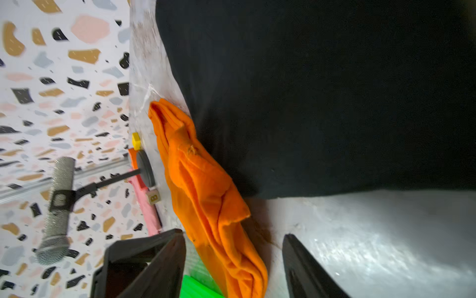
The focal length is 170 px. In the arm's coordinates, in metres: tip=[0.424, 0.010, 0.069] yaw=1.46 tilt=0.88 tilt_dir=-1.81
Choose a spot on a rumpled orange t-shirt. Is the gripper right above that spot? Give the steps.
Rumpled orange t-shirt: at (206, 185)
Going straight down, the gripper lands at: (288, 203)
Gap right in the image ≈ -0.035 m
Gap up in the image ≈ 0.016 m
Image right, in the arm's axes = (cos(yaw), sin(yaw)) = (cos(1.46), sin(1.46)) = (0.111, 0.994)
Image up, in the arm's axes = (-sin(yaw), cos(yaw)) = (-0.994, 0.111)
Move = gap right × image right + gap up × image up = -0.035 × (0.111, 0.994) + 0.016 × (-0.994, 0.111) = (-0.020, -0.033) m
Goal = tip + move = (0.424, 0.010) + (-0.020, -0.033) = (0.404, -0.023) m
Distance to move = √((-0.020)² + (-0.033)²) = 0.039 m
Lined up (within 0.02 m)? 0.039 ≥ 0.02, so no
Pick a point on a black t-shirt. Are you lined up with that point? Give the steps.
Black t-shirt: at (309, 90)
Going straight down, the gripper lands at: (288, 203)
Gap right in the image ≈ 0.016 m
Gap up in the image ≈ 0.077 m
Image right, in the arm's axes = (cos(yaw), sin(yaw)) = (cos(1.46), sin(1.46)) = (0.111, 0.994)
Image up, in the arm's axes = (-sin(yaw), cos(yaw)) = (-0.994, 0.111)
Move = gap right × image right + gap up × image up = 0.016 × (0.111, 0.994) + 0.077 × (-0.994, 0.111) = (-0.075, 0.024) m
Goal = tip + move = (0.424, 0.010) + (-0.075, 0.024) = (0.349, 0.034) m
Distance to move = √((-0.075)² + 0.024²) = 0.079 m
Lined up (within 0.02 m)? 0.079 ≥ 0.02, so no
